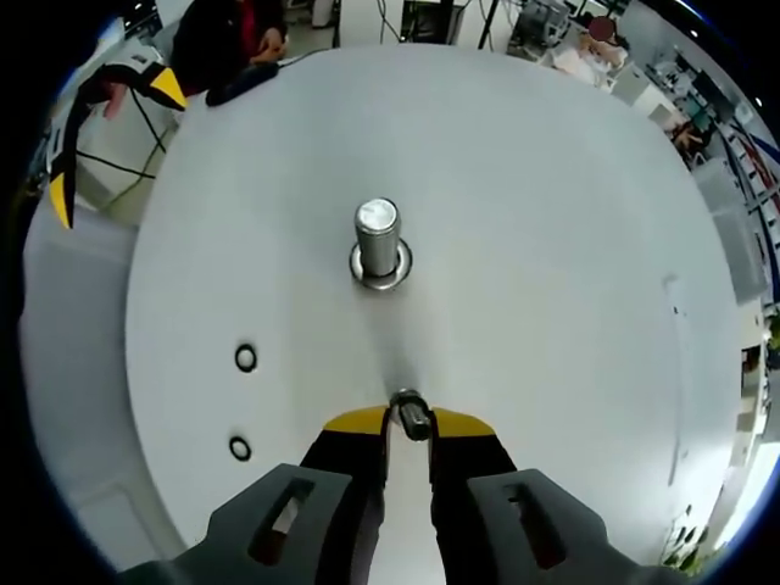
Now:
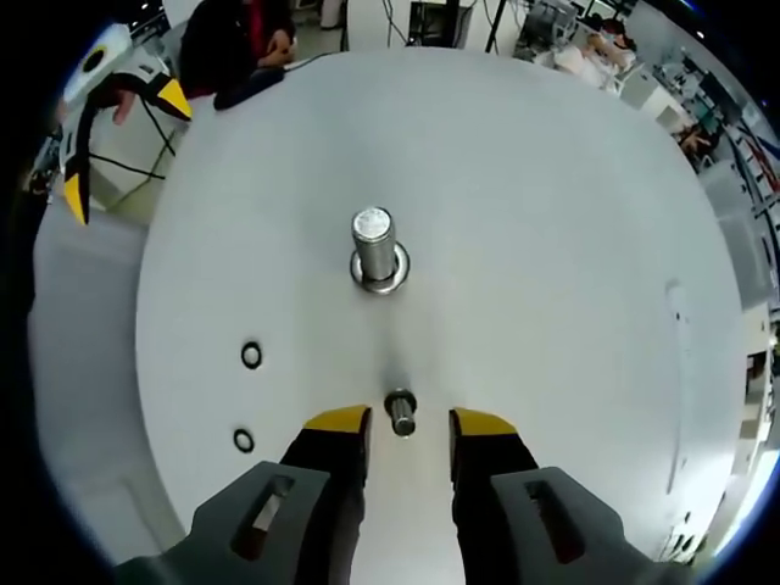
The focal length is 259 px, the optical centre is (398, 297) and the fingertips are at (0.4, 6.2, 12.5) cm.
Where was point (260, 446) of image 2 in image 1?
[257, 453]
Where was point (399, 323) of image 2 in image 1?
[401, 322]
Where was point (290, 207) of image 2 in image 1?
[285, 203]
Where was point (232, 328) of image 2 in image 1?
[224, 329]
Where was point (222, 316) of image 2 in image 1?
[214, 317]
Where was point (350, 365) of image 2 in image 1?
[350, 366]
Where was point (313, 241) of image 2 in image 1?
[309, 238]
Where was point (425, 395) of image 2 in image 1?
[430, 396]
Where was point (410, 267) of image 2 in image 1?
[412, 263]
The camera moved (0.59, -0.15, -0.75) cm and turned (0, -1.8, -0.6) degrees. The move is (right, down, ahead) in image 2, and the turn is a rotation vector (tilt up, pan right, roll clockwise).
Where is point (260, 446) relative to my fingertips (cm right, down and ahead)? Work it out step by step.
Same point in image 1: (257, 453)
Lens distortion: too large to triangulate
Estimated depth ≈ 13.9 cm
Right of the camera ≈ -9.5 cm
Down from the camera ≈ 10.2 cm
From the fingertips = (right, down, depth) - fingertips = (-9.5, 10.2, 13.9) - (0.4, 6.2, 12.5) = (-9.9, 4.0, 1.4) cm
Between the fingers? no
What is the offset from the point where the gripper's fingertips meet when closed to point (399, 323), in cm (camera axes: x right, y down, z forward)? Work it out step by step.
Same point in image 1: (401, 322)
Lens distortion: small
Corrected for the turn = (401, 322) rotated by (0, 1.8, 0.6) degrees = (409, 322)
Parallax in x = 409 - 399 = 10 px
Pixels from centre = 409 - 398 = 11 px
Depth = (focal length * move right - pixels from centre * move ahead) / parallax = (259 * 0.59 - 11 * (-0.75)) / 10 = (152.81 - (-8.25)) / 10 = 161.06 / 10 = 16.1 cm
Right of the camera = (x - centre x) * depth / focal length = (399 - 398) * 16.1 / 259 = 0.1 cm
Down from the camera = (y - centre y) * depth / focal length = (323 - 297) * 16.1 / 259 = 1.6 cm
From the fingertips = (right, down, depth) - fingertips = (0.1, 1.6, 16.1) - (0.4, 6.2, 12.5) = (-0.3, -4.6, 3.6) cm
Between the fingers? no
